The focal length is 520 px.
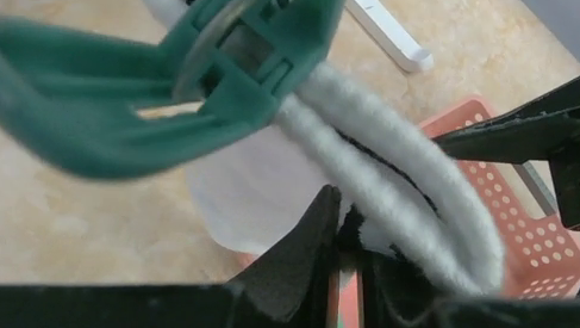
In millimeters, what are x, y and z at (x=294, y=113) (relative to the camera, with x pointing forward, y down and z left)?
(104, -10, -1)

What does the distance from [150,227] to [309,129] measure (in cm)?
36.5

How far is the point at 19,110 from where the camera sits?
7.8 cm

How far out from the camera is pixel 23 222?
16.37 inches

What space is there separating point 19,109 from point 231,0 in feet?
0.14

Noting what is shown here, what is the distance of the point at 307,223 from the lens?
0.11 m

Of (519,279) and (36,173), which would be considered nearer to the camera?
(36,173)

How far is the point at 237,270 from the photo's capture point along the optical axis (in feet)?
1.49

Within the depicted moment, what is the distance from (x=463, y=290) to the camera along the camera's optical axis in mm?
85

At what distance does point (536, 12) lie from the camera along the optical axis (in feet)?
2.38

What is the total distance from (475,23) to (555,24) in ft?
0.55

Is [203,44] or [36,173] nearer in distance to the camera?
[203,44]

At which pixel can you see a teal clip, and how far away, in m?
[228, 47], 0.104 m

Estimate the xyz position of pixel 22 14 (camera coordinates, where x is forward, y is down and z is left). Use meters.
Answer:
(0.470, -0.132, 0.234)

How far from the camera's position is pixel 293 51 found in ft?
0.33

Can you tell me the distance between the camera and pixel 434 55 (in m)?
0.62

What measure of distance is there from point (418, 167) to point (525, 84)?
0.64 meters

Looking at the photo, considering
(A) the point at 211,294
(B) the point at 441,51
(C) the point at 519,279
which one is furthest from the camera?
(B) the point at 441,51
